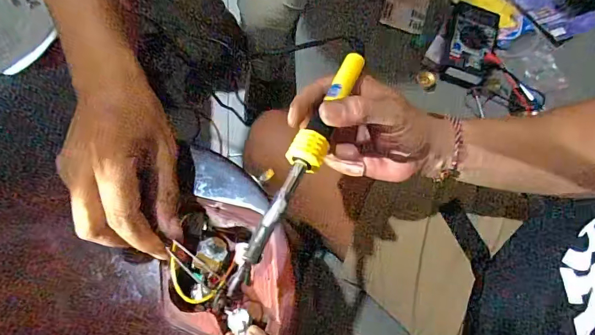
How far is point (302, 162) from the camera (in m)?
0.283
